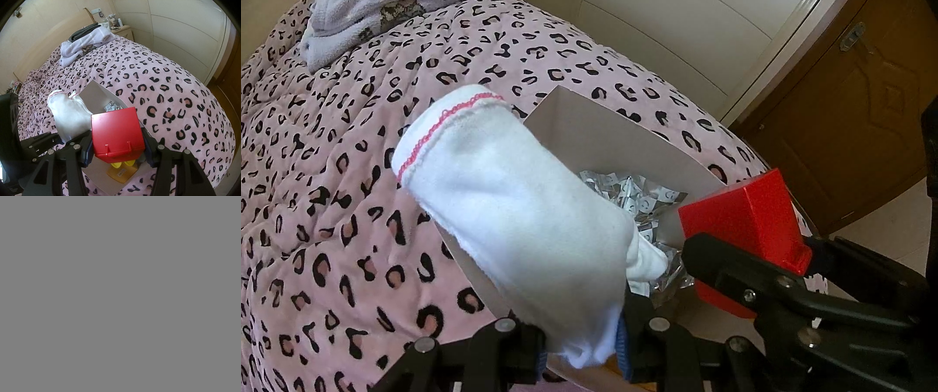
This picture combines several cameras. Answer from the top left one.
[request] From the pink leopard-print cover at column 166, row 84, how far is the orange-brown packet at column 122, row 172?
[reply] 32.6 cm
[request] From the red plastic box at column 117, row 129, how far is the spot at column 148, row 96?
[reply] 25.3 cm
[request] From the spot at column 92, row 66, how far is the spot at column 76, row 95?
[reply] 42.5 cm
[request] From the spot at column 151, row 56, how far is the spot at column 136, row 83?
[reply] 21.2 cm
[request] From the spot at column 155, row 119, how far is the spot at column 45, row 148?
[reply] 29.2 cm
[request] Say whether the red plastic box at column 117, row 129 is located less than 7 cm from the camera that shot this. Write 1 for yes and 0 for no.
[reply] 0
